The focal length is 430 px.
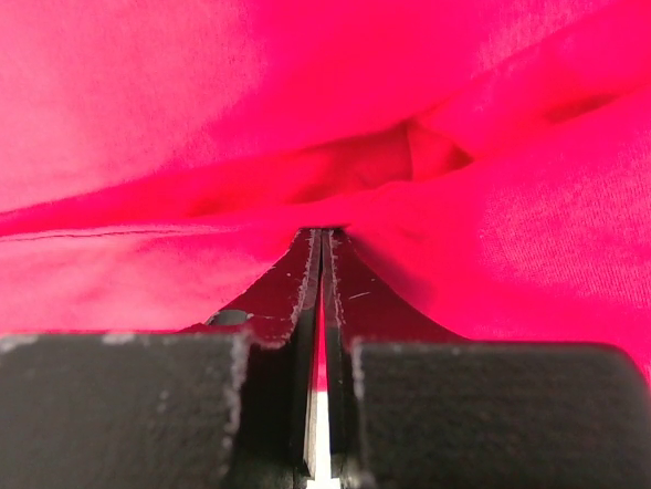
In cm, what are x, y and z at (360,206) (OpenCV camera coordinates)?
(1.3, -1.5, 15.7)

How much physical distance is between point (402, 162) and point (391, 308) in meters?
0.089

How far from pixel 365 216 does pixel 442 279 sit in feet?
0.115

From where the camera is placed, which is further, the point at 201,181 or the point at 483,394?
the point at 201,181

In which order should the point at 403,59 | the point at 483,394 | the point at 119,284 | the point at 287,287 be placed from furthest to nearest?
1. the point at 119,284
2. the point at 403,59
3. the point at 287,287
4. the point at 483,394

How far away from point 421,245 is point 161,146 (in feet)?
0.355

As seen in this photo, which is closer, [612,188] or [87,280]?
[612,188]

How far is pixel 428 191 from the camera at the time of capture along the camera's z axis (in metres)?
0.149

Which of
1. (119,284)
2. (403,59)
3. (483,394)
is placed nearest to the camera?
(483,394)

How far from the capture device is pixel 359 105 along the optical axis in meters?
0.151

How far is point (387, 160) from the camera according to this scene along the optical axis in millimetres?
161

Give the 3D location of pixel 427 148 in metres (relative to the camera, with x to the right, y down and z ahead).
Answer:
(0.036, -0.035, 0.155)

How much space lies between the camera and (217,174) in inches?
6.71

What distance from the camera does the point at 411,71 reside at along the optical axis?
0.144m

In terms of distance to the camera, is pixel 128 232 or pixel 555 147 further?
pixel 128 232

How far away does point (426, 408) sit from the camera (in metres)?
0.033

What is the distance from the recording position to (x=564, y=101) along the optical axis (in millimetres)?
133

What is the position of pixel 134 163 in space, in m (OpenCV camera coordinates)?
(-0.079, -0.034, 0.174)

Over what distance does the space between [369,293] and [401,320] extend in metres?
0.015

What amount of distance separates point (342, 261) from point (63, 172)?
0.465 feet

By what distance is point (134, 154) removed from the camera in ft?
0.567

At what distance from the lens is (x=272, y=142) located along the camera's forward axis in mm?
161

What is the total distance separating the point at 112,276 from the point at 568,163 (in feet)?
0.624
